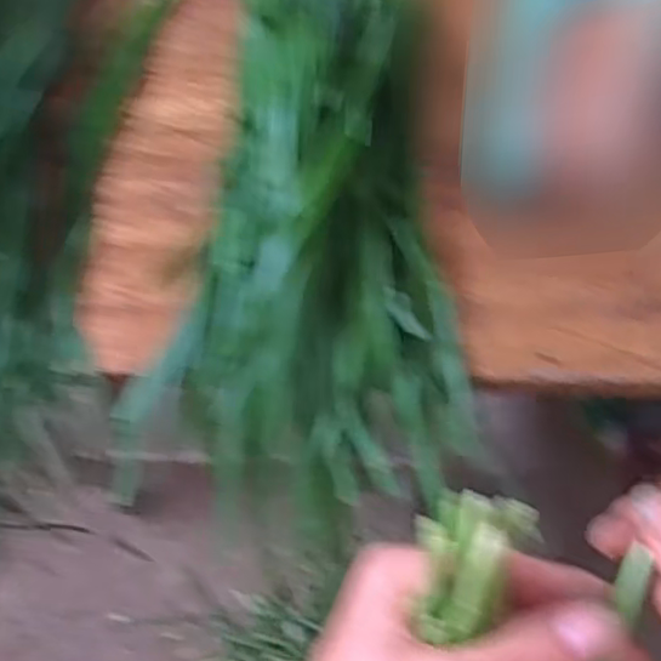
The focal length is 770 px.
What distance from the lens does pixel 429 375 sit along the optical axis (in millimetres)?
362

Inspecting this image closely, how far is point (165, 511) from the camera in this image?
34.83 inches

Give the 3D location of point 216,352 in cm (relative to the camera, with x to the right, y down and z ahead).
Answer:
(-5.5, 1.1, 37.3)

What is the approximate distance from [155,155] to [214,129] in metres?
0.038

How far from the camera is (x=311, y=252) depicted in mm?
364

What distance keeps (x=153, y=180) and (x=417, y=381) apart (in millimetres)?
191

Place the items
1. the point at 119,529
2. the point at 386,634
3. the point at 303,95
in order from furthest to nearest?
the point at 119,529, the point at 303,95, the point at 386,634

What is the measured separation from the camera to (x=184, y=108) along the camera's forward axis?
458 millimetres

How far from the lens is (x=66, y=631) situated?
85.8cm

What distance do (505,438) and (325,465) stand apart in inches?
23.78

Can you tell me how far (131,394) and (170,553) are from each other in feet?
1.823

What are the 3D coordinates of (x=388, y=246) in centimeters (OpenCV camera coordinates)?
(2.8, -4.1, 37.6)

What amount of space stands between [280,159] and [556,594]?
232mm

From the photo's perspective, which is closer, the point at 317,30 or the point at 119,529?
the point at 317,30

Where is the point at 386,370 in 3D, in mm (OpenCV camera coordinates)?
(26, 19, 360)

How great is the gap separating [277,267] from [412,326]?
7.0 cm

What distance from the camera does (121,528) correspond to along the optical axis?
0.897 m

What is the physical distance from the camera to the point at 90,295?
0.393 metres

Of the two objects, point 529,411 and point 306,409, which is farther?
point 529,411

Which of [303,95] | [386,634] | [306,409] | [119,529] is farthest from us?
[119,529]

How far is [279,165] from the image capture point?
0.382 meters

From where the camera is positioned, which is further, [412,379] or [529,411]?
[529,411]

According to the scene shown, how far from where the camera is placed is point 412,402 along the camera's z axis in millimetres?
360
